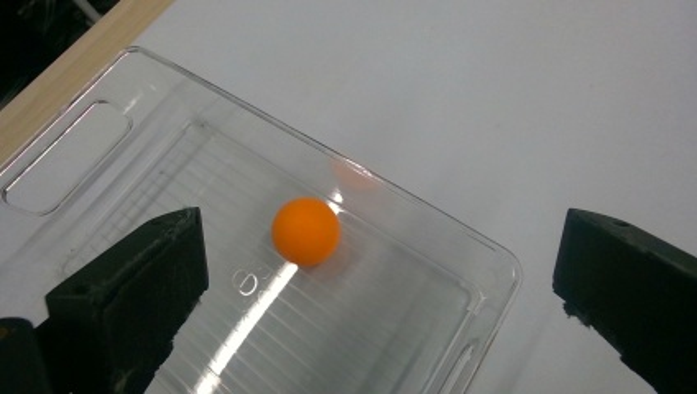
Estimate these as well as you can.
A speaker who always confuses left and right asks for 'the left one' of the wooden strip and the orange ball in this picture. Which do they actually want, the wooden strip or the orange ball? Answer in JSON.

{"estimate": "the orange ball"}

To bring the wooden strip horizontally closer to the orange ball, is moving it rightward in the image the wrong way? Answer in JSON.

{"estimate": "no"}

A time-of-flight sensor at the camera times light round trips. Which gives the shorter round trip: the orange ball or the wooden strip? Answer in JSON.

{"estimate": "the orange ball"}

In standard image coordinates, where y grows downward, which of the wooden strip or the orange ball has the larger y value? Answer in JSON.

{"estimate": "the orange ball"}

